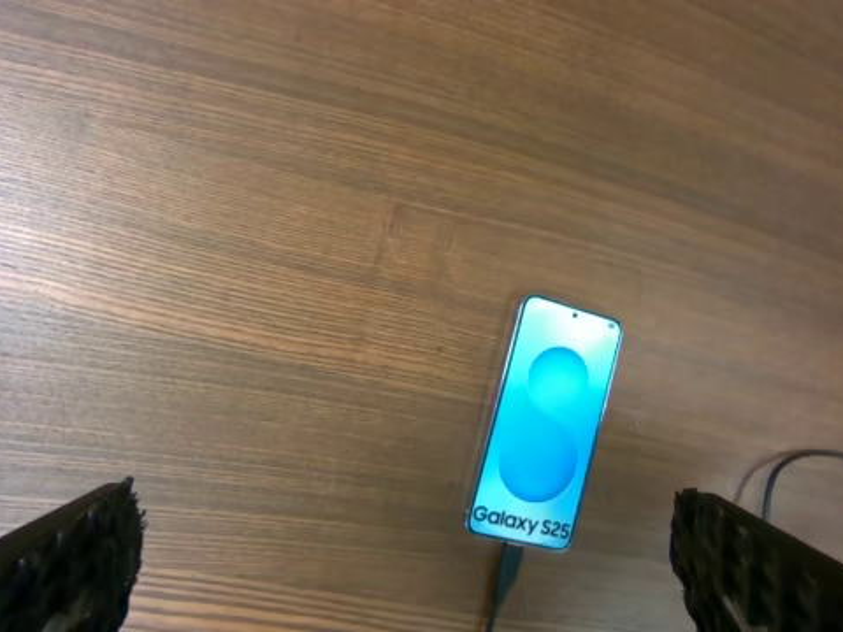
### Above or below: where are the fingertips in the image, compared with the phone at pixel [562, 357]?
In the image, the fingertips are below the phone at pixel [562, 357].

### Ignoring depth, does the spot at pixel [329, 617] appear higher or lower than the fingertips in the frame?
The spot at pixel [329, 617] is lower in the frame.

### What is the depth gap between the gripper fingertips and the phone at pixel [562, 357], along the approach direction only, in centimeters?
23.1 cm in the pointing direction.

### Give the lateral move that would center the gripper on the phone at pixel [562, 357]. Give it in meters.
From here, 0.089 m to the right.

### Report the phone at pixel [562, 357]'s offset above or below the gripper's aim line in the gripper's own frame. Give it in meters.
Go 0.102 m down.

